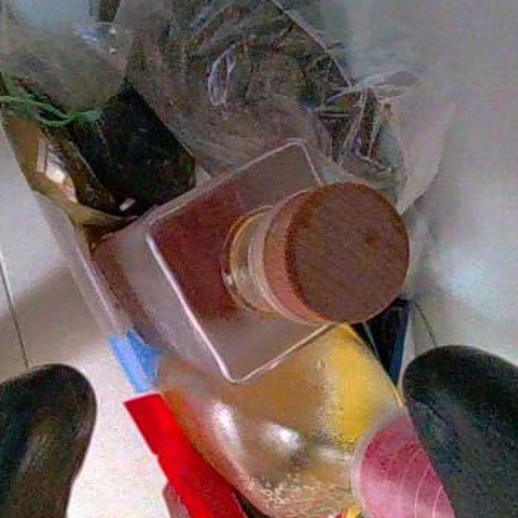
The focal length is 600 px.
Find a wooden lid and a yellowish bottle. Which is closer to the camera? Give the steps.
Wooden lid: at (335, 239), depth: about 11.8 cm
Yellowish bottle: at (281, 434), depth: about 19.6 cm
Compare the depths: 11.8 < 19.6
Closer to the camera: wooden lid
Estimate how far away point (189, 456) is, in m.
0.241
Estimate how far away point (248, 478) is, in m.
0.210
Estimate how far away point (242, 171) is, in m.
0.162
